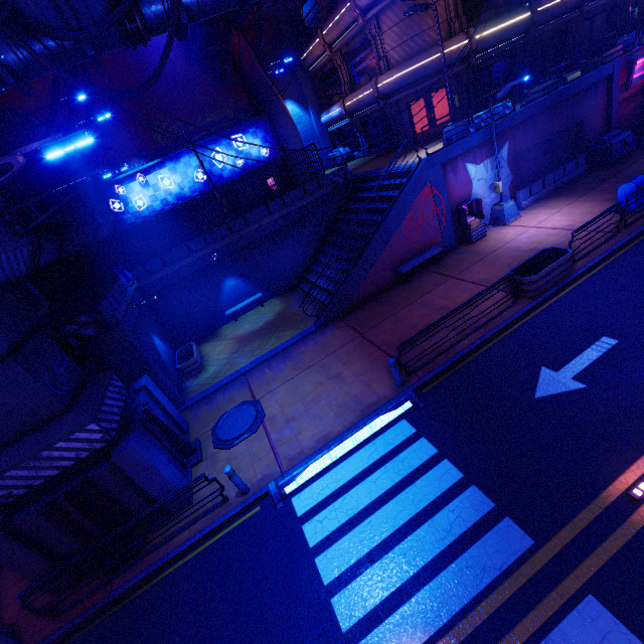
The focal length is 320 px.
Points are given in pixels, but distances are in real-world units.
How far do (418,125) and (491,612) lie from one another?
25756 mm

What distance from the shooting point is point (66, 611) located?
813cm

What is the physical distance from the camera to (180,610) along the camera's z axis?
7297 millimetres

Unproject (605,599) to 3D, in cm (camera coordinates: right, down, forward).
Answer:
(441, 431, 501)

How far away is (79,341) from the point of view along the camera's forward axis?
1224 cm

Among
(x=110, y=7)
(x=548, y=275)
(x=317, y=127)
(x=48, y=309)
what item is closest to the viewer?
(x=110, y=7)

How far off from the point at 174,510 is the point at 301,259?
1493cm

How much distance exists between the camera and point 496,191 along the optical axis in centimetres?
1623

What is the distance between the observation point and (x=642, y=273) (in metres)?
10.4

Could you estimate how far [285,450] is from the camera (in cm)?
977

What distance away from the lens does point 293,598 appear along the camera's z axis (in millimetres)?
6641

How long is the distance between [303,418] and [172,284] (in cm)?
1191

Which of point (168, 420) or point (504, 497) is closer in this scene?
point (504, 497)

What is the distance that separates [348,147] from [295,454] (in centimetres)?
2984

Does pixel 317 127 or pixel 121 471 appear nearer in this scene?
pixel 121 471

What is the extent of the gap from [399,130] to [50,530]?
27263 mm

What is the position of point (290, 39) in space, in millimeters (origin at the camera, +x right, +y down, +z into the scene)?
(-2666, -23736, 27078)

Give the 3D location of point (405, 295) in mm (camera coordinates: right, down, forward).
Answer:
(3781, -1214, 14664)

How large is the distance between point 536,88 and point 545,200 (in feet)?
18.5

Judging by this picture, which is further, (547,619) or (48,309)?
(48,309)

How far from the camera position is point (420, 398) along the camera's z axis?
966 centimetres

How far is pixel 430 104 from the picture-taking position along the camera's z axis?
21.7 meters

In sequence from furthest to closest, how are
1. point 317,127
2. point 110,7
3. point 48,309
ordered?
point 317,127
point 48,309
point 110,7
